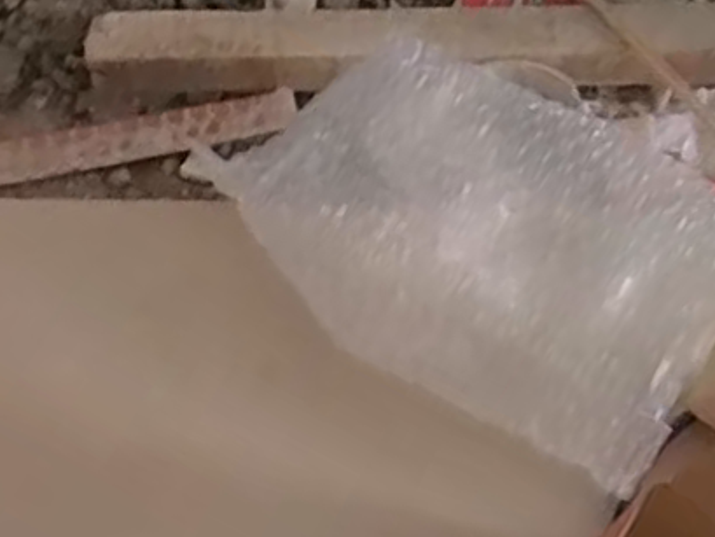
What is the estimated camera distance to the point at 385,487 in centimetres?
41.7

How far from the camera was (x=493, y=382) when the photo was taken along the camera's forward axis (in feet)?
1.258

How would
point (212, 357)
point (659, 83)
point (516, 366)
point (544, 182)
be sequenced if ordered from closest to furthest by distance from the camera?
1. point (516, 366)
2. point (544, 182)
3. point (212, 357)
4. point (659, 83)

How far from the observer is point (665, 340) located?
0.361 meters

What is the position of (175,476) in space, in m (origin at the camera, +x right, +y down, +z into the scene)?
(-0.074, 0.085, 0.439)

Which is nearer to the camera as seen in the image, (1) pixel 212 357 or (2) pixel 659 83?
(1) pixel 212 357

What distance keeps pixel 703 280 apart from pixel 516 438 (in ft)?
0.307

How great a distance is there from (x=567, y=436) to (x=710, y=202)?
10.4cm

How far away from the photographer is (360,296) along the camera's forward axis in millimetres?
408

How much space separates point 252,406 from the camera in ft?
1.456

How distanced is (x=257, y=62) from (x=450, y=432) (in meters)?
0.220

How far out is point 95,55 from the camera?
21.40 inches

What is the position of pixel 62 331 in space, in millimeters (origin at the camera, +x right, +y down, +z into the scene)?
(-131, 28, 478)

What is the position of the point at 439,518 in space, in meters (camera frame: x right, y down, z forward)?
(0.032, 0.097, 0.410)

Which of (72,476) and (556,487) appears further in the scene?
(72,476)

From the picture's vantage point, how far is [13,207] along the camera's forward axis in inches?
19.77

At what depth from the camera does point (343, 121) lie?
0.445 meters

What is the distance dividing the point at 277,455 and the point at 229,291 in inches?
3.02

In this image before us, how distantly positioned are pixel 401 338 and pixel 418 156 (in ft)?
0.261

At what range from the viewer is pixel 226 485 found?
0.433 m

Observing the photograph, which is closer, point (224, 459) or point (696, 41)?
point (224, 459)

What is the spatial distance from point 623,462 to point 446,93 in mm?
171

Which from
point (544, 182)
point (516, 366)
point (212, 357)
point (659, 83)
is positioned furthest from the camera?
point (659, 83)
